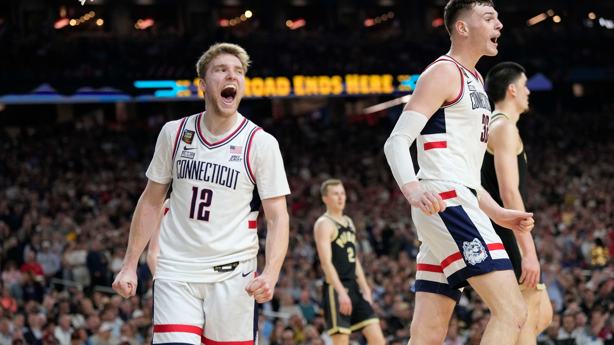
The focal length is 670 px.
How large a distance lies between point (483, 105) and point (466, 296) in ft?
33.1

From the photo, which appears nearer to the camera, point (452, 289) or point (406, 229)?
point (452, 289)

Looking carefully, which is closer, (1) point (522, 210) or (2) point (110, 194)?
(1) point (522, 210)

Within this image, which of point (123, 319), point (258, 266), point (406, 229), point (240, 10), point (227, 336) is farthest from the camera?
point (240, 10)

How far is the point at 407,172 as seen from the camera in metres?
3.89

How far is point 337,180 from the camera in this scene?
8.42 metres

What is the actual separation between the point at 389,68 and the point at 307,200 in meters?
6.41

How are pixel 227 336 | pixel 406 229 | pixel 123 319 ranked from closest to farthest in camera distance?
pixel 227 336, pixel 123 319, pixel 406 229

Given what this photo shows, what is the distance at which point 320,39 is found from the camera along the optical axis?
90.0 feet

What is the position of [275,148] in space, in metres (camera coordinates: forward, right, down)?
(4.30, -0.20, -0.15)

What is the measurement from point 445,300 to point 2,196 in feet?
51.5

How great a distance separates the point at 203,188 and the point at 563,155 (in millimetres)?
23921

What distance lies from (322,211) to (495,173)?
12904 millimetres

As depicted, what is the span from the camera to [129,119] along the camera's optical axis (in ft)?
88.0

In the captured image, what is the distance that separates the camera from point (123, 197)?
59.3 ft

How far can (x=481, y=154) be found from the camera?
14.3 feet

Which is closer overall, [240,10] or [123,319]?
[123,319]

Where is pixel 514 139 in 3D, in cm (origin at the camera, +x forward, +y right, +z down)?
(522, 162, -26)

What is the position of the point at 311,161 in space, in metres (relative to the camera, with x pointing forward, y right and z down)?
(23.69, 0.15, -0.39)

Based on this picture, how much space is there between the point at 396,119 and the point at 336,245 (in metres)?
21.1

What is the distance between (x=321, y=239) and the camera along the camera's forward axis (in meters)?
8.03

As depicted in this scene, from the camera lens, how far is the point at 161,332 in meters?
3.94

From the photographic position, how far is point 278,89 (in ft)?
73.0
